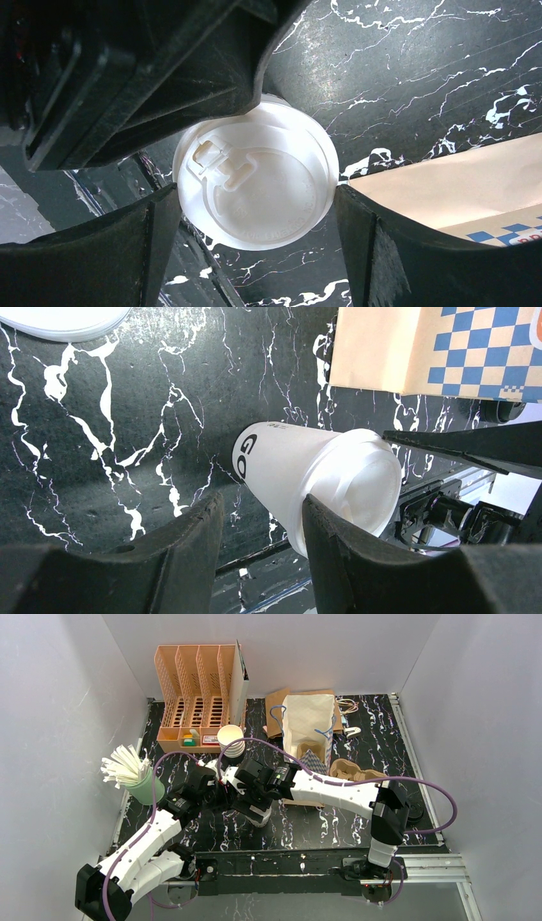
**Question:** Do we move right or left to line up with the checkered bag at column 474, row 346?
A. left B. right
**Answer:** B

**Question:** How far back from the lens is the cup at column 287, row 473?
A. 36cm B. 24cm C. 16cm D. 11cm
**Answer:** C

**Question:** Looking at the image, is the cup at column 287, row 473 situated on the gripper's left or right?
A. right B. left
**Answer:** A

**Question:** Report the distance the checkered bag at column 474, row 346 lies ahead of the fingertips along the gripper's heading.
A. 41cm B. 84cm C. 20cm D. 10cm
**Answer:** D

